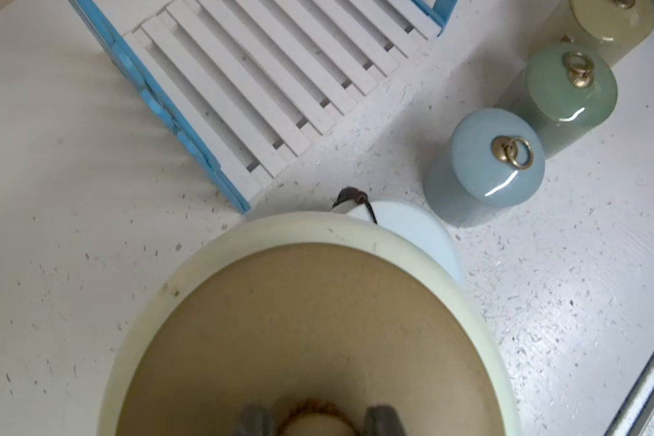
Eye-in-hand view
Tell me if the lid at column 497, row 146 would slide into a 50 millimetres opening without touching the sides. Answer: no
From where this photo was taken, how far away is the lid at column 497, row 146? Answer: It's about 34.8 centimetres away.
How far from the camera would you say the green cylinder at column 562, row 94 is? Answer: I'd say 37.0 centimetres.
